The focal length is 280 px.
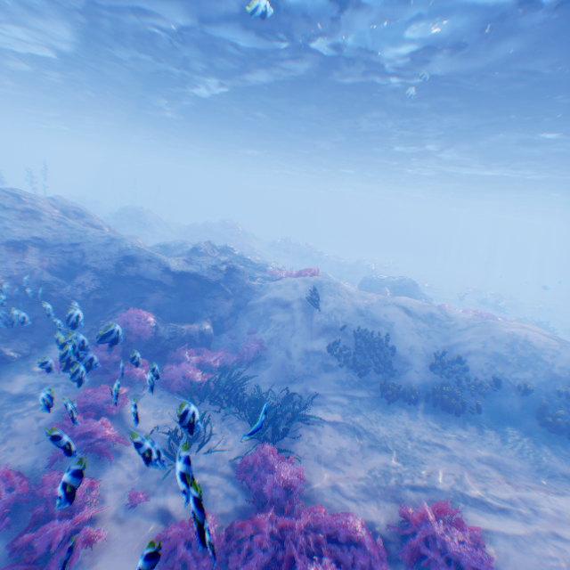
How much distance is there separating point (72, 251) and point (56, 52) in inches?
487

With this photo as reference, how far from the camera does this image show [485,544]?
5.21 m

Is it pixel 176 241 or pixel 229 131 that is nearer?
pixel 176 241

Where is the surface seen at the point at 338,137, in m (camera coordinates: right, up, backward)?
(4.35, 11.90, -23.00)

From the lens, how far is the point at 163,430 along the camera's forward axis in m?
7.85

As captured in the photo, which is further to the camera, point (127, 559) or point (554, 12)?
point (554, 12)

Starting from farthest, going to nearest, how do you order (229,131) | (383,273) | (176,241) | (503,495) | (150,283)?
(383,273) → (229,131) → (176,241) → (150,283) → (503,495)

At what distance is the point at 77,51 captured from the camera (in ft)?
48.2

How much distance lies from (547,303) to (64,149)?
93.8m

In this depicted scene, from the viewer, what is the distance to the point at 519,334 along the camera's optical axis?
10984mm

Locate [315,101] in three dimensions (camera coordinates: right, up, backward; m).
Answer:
(1.77, 10.61, -16.44)

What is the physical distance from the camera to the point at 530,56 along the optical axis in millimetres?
9867

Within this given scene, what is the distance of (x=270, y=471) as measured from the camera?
6.88 meters

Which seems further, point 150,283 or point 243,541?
point 150,283

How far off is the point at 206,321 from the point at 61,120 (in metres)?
37.1

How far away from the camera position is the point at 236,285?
1415 cm

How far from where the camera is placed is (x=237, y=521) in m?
5.70

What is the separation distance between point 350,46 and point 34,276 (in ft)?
47.0

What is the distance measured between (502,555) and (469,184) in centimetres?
3856

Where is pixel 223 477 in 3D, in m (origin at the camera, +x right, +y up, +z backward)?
(-1.48, -4.68, -6.91)

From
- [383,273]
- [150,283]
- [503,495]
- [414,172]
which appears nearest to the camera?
[503,495]

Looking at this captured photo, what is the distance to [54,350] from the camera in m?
9.41

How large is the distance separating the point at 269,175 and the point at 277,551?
56.0 metres
